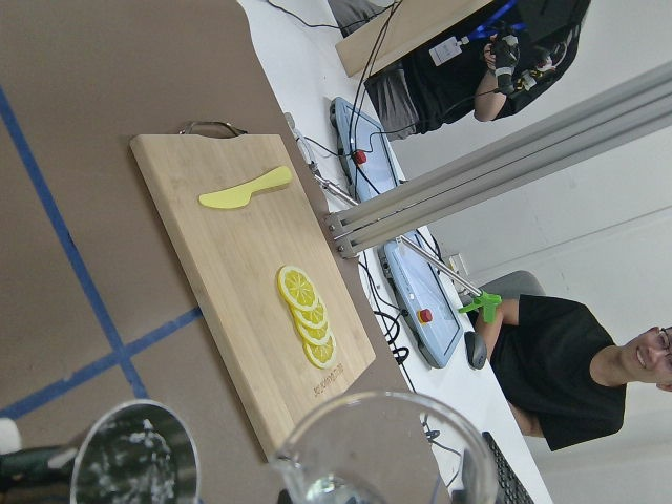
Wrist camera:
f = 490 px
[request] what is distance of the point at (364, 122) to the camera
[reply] It's about 45.9 inches away.
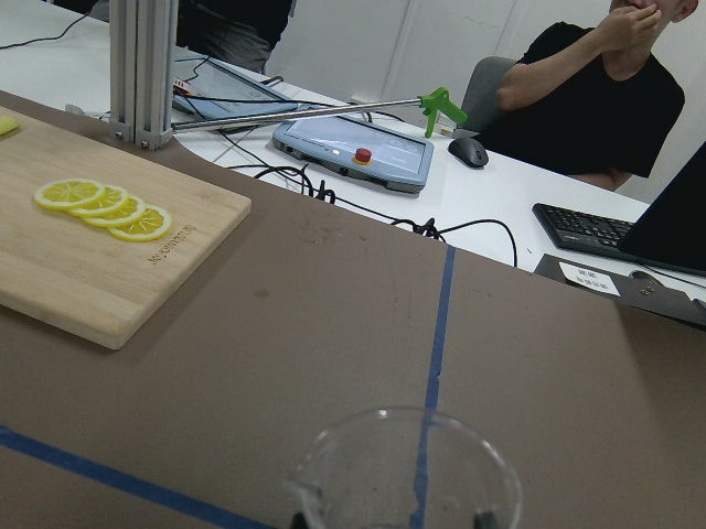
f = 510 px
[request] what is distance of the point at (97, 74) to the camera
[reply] It's about 39.8 inches away.
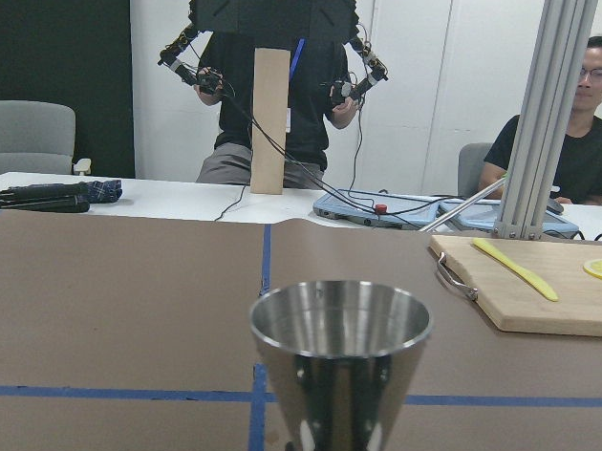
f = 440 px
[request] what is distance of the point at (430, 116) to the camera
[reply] It's about 100.1 inches away.
